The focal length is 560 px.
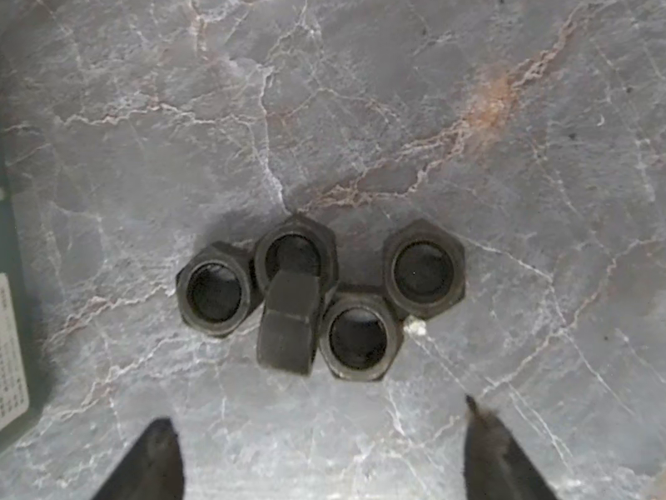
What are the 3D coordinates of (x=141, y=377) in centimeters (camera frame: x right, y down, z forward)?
(-5.5, 3.2, 17.0)

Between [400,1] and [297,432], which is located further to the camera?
[297,432]

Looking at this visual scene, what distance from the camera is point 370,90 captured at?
0.151 m

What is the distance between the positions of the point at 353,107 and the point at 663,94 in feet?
0.263

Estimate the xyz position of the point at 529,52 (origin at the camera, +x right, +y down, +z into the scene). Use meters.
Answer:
(0.053, -0.050, 0.145)

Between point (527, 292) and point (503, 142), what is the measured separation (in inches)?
1.47

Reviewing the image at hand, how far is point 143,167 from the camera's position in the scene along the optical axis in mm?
161

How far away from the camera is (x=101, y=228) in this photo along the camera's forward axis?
16.5 cm

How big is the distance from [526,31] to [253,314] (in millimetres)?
104

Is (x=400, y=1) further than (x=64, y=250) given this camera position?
No

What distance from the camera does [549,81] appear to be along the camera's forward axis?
0.479 feet

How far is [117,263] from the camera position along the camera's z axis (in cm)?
16.6

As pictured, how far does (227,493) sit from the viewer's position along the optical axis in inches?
6.77

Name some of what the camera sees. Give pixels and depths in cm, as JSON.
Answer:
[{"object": "nuts", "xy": [292, 326], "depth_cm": 13.0}, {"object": "worktop", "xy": [625, 84], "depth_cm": 14.4}]

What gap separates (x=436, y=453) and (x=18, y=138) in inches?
5.72

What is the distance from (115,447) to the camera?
17.4 cm

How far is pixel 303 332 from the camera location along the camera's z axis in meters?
0.130
